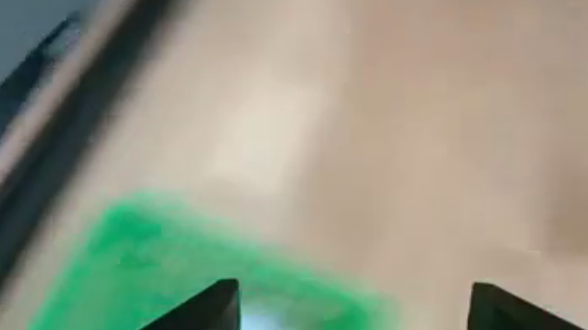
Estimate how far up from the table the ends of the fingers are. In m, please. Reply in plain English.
The tool tip's height over the table is 0.149 metres.
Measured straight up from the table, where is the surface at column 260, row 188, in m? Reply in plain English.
The surface at column 260, row 188 is 0.000 metres above the table.
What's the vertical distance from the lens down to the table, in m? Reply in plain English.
The camera is 0.251 metres above the table.
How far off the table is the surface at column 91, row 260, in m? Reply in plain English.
The surface at column 91, row 260 is 0.036 metres above the table.
